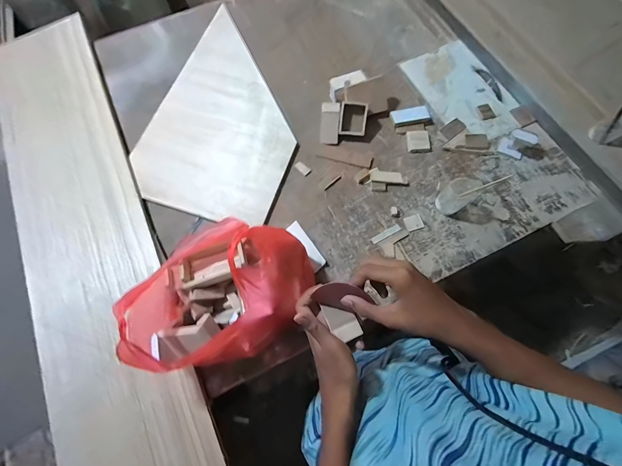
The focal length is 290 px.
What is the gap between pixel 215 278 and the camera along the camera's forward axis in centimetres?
58.9

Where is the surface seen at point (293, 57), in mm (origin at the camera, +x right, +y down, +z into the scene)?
(-55, -569, 930)

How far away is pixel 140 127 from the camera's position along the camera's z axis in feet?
3.07

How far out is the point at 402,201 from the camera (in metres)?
0.78

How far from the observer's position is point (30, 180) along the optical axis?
78.6cm

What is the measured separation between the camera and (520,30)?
0.89m

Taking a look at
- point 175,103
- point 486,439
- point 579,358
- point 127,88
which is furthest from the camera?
point 579,358

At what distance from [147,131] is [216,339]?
2.202 ft

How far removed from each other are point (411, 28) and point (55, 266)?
1.26m

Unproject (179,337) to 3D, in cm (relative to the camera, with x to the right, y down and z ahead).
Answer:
(-24.1, 19.3, 52.7)

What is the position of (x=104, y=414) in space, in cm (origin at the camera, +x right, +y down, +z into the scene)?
(-44.7, 39.4, 62.2)

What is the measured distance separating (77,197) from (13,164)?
233mm

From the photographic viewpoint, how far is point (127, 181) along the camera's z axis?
31.11 inches

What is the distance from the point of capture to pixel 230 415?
126.8 centimetres

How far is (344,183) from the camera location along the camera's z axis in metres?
0.80

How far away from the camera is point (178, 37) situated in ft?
3.28

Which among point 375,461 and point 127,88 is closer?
point 375,461

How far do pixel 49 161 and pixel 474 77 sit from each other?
1296 mm

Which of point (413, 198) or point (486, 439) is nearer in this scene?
point (486, 439)

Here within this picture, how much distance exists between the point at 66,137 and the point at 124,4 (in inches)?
42.76

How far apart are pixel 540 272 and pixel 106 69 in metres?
2.03

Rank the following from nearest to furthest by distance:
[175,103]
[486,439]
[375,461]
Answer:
[486,439] < [375,461] < [175,103]
